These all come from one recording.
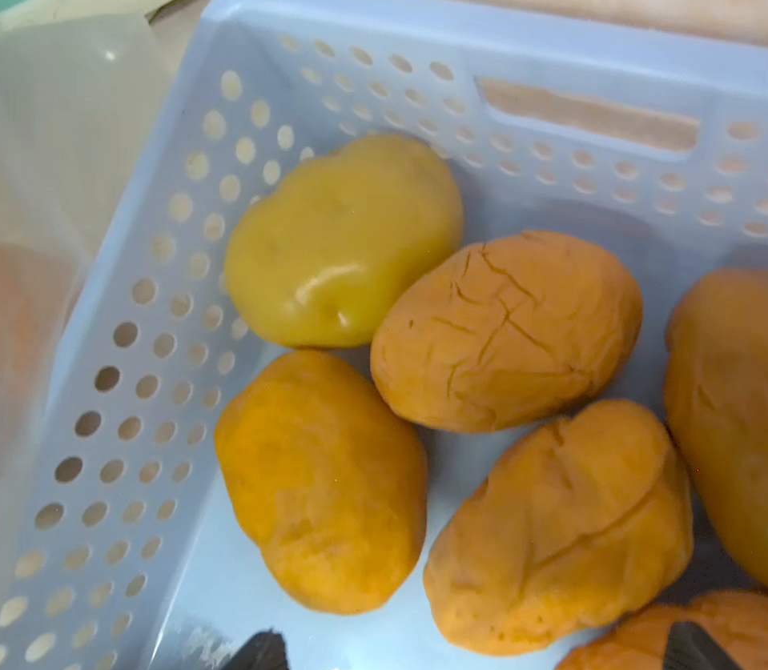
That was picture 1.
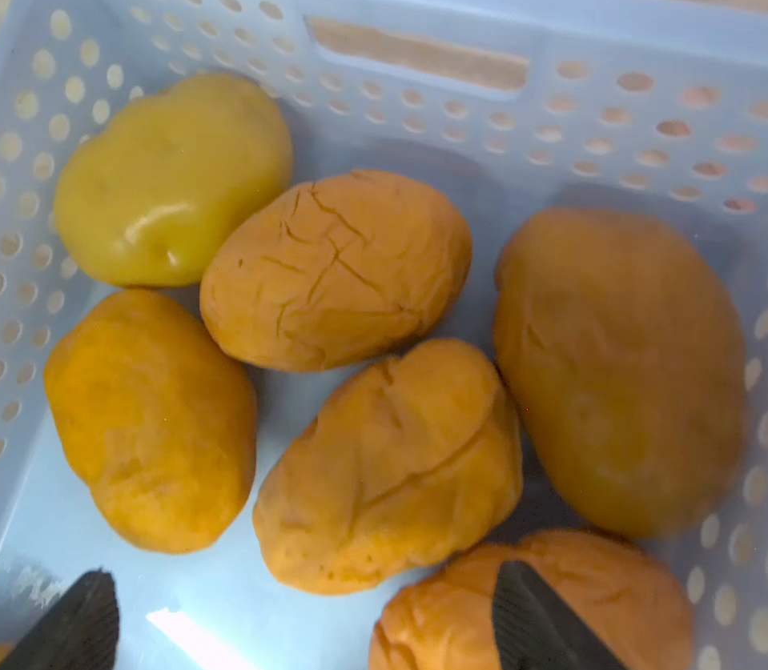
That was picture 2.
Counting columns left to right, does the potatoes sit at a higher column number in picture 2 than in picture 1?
No.
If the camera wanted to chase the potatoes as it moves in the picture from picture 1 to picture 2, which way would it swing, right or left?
Left.
